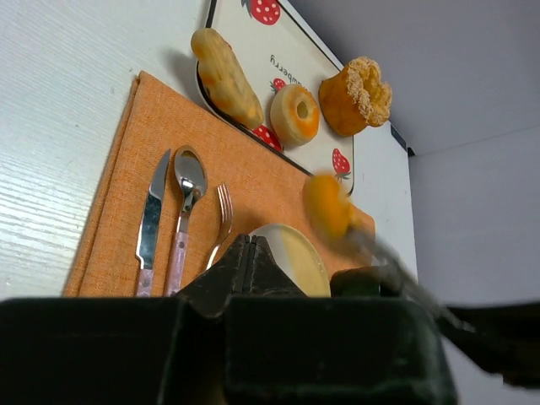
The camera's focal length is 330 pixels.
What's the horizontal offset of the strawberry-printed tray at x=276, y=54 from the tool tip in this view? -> 2.2 cm to the right
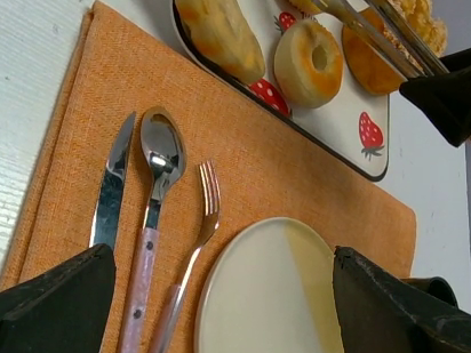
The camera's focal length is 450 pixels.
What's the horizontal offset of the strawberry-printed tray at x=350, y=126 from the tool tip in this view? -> 14.1 cm to the right
